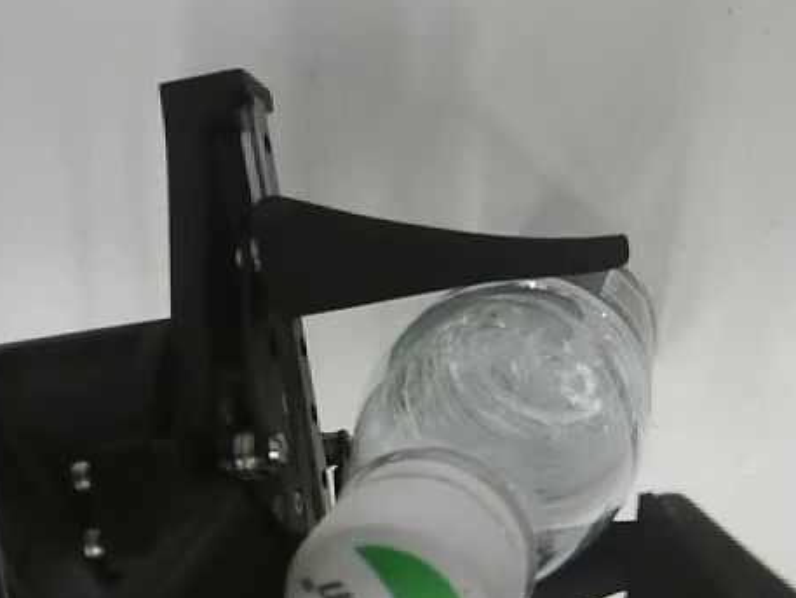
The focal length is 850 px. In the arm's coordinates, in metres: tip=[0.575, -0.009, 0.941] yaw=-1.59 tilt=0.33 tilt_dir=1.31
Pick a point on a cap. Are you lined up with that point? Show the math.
Cap: pixel (410, 593)
Where the gripper would land: (445, 559)
Error right in the picture ≈ -0.001 m
Error up in the picture ≈ 0.002 m
Picture right, in the arm's axes = (cos(yaw), sin(yaw)) = (cos(-1.59), sin(-1.59)) = (-0.019, -1.000)
Picture up, in the arm's axes = (-sin(yaw), cos(yaw)) = (1.000, -0.019)
Move = error right × picture right + error up × picture up = -0.001 × (-0.019, -1.000) + 0.002 × (1.000, -0.019) = (0.002, 0.001) m
Target = tip + move = (0.575, -0.009) + (0.002, 0.001) = (0.577, -0.008) m
Length of the move = √(0.002² + 0.001²) = 0.002 m
Lined up (within 0.02 m)? 0.002 < 0.02, so yes
